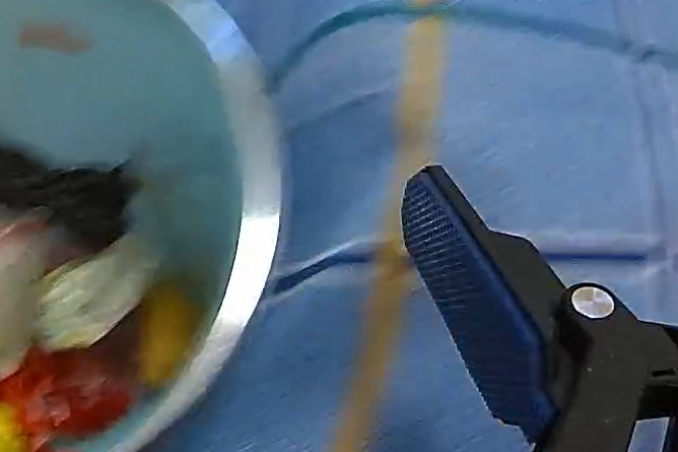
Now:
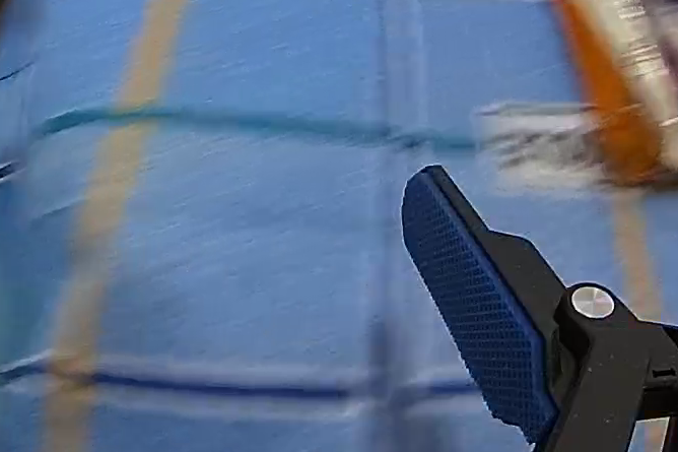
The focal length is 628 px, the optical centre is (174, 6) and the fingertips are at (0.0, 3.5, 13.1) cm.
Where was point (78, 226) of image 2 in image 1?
[400, 107]
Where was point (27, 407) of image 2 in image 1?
[341, 300]
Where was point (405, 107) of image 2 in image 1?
[635, 27]
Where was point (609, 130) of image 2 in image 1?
out of view
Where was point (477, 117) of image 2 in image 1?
out of view
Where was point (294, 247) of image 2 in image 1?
[585, 130]
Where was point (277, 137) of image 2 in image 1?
[549, 40]
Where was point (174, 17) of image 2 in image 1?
out of view
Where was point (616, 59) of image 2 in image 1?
out of view
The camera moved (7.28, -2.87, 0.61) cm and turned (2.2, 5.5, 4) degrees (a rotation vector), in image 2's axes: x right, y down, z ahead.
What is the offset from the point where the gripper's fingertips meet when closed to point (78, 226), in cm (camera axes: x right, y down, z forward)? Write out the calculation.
Same point in image 1: (400, 107)
Lens distortion: large, but it has little effect on this depth
With the camera's turn undone = (400, 107) rotated by (-2.2, -5.5, -4) degrees = (342, 115)
Shift in x = 342 - 78 = 264 px
Pixels from centre = 342 - 174 = 168 px
Depth = (focal length · move right - pixels from centre · move ahead) / shift = (628 · 7.28 - 168 · 0.61) / 264 = (4571.84 - 102.48) / 264 = 4469.36 / 264 = 16.9 cm
Right of the camera ≈ -2.7 cm
Down from the camera ≈ 6.2 cm
Offset = (right, down, depth) - fingertips = (-2.7, 6.2, 16.9) - (0.0, 3.5, 13.1) = (-2.7, 2.7, 3.8) cm
If I closed now, would that point be between the fingertips? no
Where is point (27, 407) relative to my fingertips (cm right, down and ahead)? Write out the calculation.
Same point in image 1: (341, 300)
Lens distortion: too large to triangulate
Estimated depth ≈ 13.9 cm
Right of the camera ≈ -3.9 cm
Down from the camera ≈ 10.7 cm
Offset = (right, down, depth) - fingertips = (-3.9, 10.7, 13.9) - (0.0, 3.5, 13.1) = (-3.9, 7.2, 0.8) cm
If I closed now, would that point be between the fingertips? no
